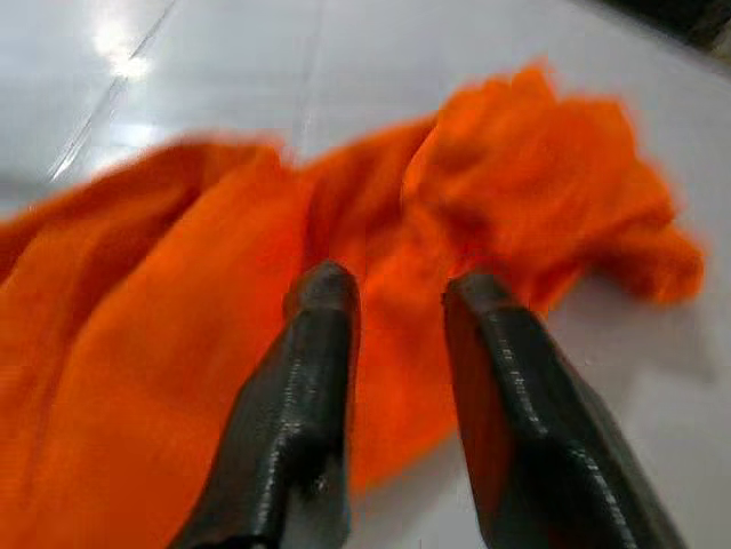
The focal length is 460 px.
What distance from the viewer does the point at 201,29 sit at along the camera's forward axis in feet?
0.976

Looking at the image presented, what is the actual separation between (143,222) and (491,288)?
0.539ft

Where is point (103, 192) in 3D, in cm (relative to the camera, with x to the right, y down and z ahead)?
(-10.6, -3.0, 19.2)

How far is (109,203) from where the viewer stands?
19.4 cm

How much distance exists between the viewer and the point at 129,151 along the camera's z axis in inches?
8.28

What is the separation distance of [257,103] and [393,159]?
0.086 meters

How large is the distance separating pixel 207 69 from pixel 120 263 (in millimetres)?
148

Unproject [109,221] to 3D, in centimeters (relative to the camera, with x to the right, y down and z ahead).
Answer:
(-9.9, -1.7, 18.4)

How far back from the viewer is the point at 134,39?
0.900ft

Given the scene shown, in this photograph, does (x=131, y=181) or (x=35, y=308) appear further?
(x=131, y=181)

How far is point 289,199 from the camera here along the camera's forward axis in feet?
0.669

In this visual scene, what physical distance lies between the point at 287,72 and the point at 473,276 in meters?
0.238

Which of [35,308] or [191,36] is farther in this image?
[191,36]

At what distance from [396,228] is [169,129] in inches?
4.71

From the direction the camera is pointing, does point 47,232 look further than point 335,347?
Yes

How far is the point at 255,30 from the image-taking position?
1.024ft

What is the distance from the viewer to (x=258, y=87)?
270 millimetres

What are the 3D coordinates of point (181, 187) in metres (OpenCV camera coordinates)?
(-0.083, -0.036, 0.216)

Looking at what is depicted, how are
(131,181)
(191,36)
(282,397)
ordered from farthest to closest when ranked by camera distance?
(191,36) > (131,181) > (282,397)

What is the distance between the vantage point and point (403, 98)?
29.4 cm

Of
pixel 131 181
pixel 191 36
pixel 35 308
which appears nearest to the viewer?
pixel 35 308

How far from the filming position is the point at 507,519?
0.064 m

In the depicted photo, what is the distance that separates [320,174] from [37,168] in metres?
0.117
